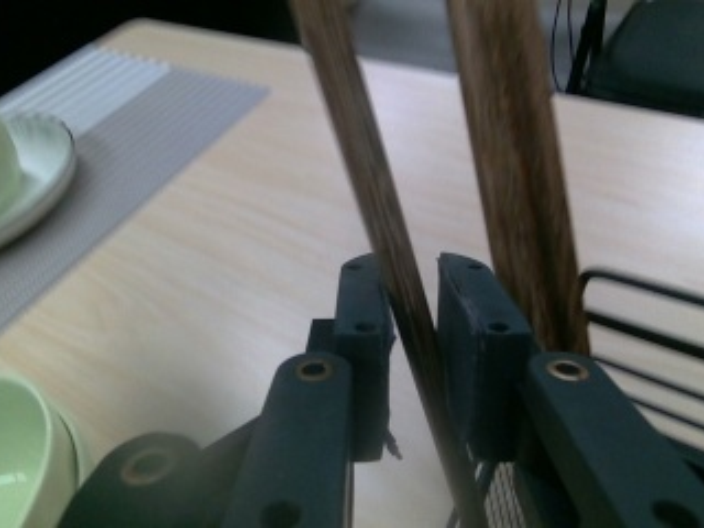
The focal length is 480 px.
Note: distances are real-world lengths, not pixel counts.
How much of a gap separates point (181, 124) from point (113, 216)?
12.6 centimetres

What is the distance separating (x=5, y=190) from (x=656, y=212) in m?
0.500

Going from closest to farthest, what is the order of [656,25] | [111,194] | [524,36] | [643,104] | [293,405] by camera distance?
[293,405], [524,36], [111,194], [643,104], [656,25]

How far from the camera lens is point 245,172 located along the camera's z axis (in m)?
0.410

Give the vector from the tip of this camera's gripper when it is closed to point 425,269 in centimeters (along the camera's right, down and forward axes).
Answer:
(3.6, -0.3, 20.5)

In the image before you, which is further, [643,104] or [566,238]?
[643,104]

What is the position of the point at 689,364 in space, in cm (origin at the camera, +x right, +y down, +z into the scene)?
(18.3, 5.4, 25.1)

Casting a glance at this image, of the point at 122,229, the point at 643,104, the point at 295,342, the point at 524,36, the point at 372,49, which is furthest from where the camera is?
the point at 372,49

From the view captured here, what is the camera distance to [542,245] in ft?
0.416

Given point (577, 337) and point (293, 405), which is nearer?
point (293, 405)

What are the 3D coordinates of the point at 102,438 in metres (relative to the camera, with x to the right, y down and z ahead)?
(-0.142, 0.100, 0.275)

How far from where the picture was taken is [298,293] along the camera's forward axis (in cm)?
32.0

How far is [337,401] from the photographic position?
0.206ft

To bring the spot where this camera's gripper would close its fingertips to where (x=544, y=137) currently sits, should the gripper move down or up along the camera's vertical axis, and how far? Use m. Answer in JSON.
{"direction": "up", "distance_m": 0.039}

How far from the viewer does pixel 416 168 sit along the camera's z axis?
383mm

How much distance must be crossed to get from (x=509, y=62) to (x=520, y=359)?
8.2 centimetres

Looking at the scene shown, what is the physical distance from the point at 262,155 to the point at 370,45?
1.630m

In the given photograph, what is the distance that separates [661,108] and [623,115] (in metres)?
0.506

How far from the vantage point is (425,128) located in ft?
1.353

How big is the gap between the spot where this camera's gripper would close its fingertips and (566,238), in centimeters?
4.9

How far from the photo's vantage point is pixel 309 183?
15.29 inches

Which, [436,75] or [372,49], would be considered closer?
[436,75]

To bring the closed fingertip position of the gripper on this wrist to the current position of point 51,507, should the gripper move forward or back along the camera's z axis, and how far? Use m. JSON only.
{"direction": "forward", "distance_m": 0.062}

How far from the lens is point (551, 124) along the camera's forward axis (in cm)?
12.2

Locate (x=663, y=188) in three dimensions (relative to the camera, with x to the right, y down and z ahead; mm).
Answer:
(222, -54, 332)

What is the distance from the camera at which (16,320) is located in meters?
0.342

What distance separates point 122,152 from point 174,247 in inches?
6.02
